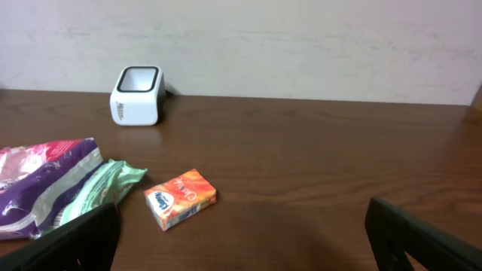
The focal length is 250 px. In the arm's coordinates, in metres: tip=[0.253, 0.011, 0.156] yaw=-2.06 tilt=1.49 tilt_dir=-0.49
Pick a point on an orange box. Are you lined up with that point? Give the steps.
Orange box: at (178, 198)
Where the gripper would land if lowered vertically: below the picture
Offset right in the picture ≈ -0.071 m
Offset up in the picture ≈ 0.147 m
Picture right, in the arm's axes = (cos(yaw), sin(yaw)) = (cos(-2.06), sin(-2.06)) = (-0.470, -0.883)
Picture up, in the arm's axes = (-sin(yaw), cos(yaw)) = (0.883, -0.470)
Move = offset right × picture right + offset up × picture up = -0.071 × (-0.470, -0.883) + 0.147 × (0.883, -0.470) = (0.163, -0.006) m
Goal = tip + move = (0.253, 0.011) + (0.163, -0.006) = (0.416, 0.005) m
Distance to move = √(0.163² + (-0.006)²) = 0.163 m
Lined up (within 0.02 m)? 0.163 ≥ 0.02, so no
